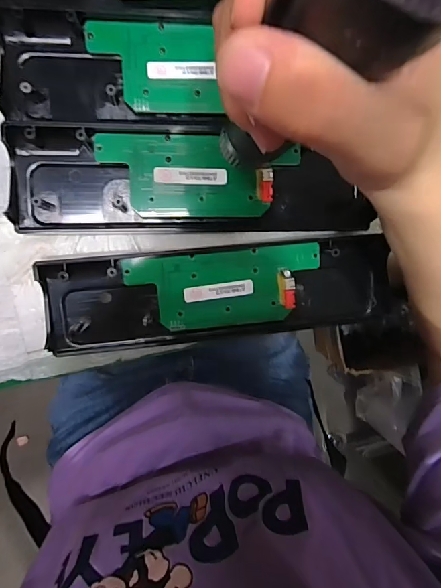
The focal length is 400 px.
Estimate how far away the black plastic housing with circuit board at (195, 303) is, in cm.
28.4
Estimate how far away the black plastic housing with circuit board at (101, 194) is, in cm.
27.1
